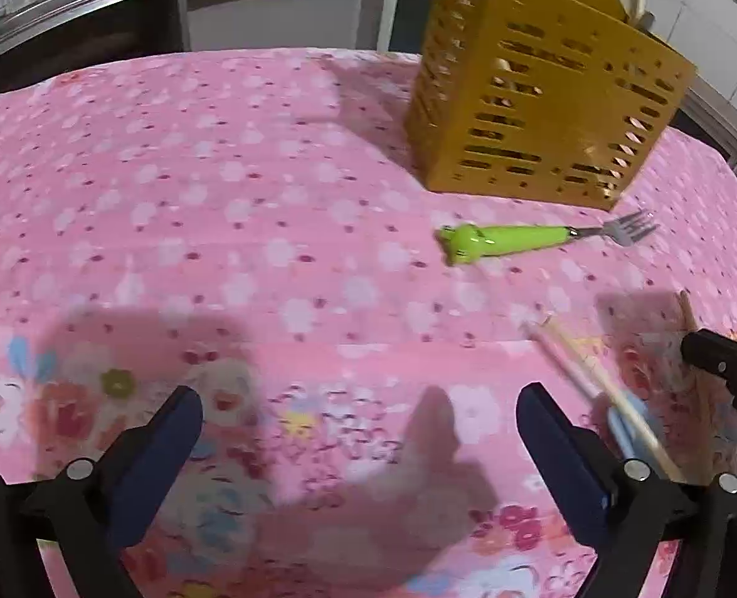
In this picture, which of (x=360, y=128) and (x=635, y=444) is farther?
(x=360, y=128)

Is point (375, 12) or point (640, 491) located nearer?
point (640, 491)

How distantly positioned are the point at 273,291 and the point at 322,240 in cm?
3.6

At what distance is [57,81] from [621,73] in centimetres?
46.0

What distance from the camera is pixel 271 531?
4.43 inches

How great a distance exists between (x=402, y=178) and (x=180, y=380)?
15.8cm

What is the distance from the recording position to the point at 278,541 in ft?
0.364

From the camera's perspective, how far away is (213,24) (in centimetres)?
70.2

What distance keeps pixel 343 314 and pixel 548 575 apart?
0.142 m

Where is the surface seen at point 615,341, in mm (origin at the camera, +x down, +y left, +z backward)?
(24, -132, -176)

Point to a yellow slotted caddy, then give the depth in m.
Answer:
(539,89), 0.160 m

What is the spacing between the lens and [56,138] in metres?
0.200

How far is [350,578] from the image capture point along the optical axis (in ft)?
0.353

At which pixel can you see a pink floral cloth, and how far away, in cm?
[232,209], 18.3 cm

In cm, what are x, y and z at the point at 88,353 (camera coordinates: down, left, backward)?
(2.5, 11.7, -13.1)

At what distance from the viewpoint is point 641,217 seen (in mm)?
242

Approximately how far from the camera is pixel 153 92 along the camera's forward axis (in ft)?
0.782

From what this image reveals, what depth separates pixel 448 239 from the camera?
189 mm

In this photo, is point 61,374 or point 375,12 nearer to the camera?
point 61,374
